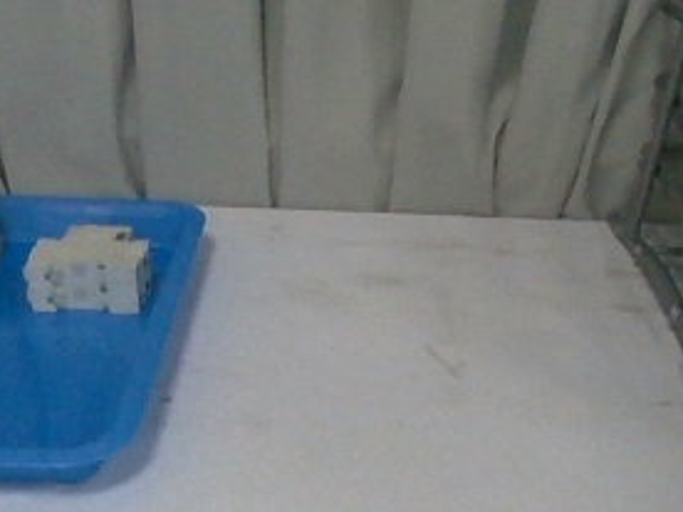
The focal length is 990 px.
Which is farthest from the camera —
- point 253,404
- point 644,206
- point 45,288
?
point 644,206

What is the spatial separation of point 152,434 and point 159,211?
246 millimetres

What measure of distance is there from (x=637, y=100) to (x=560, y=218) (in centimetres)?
11.7

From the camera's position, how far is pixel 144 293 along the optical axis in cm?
67.0

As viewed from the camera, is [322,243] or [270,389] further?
[322,243]

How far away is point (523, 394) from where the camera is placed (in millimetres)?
596

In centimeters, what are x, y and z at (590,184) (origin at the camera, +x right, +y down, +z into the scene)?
(19.8, -5.6, 79.6)

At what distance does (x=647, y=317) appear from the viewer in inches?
26.83

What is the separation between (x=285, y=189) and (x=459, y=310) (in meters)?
0.202

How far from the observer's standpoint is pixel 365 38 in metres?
0.749

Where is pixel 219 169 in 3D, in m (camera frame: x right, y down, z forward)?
(-0.099, -0.069, 0.803)

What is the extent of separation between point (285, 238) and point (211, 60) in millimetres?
145

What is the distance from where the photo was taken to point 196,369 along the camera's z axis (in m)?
0.607

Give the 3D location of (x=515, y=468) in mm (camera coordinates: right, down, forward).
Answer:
(95, 116, 532)

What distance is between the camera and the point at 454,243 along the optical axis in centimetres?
77.6

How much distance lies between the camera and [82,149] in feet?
2.623

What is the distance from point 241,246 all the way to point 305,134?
103 millimetres

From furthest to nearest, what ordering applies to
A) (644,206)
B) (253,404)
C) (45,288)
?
1. (644,206)
2. (45,288)
3. (253,404)

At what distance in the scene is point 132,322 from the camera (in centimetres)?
65.3

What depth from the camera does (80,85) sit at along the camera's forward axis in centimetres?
76.9

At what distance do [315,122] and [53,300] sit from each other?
0.813 ft

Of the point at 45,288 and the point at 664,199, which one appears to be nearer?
the point at 45,288

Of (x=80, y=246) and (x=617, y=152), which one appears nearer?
(x=80, y=246)
